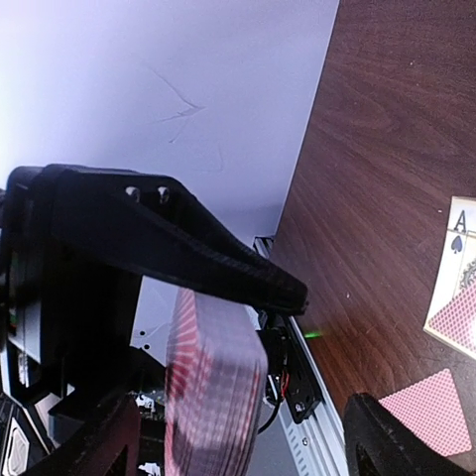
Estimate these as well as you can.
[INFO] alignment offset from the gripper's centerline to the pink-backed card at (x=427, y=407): 14 centimetres right and 11 centimetres down
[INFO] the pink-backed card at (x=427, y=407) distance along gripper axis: 7 centimetres
